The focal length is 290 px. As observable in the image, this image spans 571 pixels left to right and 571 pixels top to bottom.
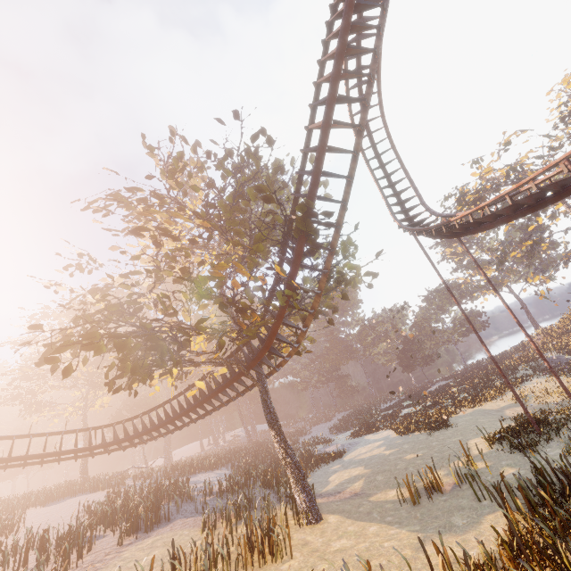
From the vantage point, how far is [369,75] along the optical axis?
33.4ft

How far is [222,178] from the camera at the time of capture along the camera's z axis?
472 inches

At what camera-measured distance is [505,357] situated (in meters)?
44.8

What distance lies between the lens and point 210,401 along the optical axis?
58.3ft

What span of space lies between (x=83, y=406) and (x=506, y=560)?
45.5m

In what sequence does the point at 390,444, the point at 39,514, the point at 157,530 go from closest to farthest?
1. the point at 157,530
2. the point at 390,444
3. the point at 39,514

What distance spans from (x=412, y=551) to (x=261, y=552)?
16.0 feet

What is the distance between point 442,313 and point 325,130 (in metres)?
68.4

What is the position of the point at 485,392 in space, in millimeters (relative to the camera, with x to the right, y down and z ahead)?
(18274, 9727, 26047)

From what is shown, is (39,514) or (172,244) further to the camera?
(39,514)

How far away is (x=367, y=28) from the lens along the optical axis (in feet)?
34.1

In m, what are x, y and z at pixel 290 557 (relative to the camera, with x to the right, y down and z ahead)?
(0.16, 8.94, 9.40)

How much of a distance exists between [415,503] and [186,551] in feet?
30.2

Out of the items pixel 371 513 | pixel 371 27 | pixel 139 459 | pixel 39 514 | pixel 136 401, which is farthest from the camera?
pixel 139 459

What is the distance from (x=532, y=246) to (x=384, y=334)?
102 feet

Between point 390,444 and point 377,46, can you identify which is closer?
point 377,46

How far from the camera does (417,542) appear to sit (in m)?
8.76

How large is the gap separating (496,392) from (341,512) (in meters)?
20.6

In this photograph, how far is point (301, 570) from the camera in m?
8.48

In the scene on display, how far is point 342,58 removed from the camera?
10117mm

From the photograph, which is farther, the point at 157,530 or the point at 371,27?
the point at 157,530

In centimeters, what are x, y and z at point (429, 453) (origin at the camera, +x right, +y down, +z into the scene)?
(838, 978, 1661)

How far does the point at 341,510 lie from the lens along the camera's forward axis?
12.8 metres
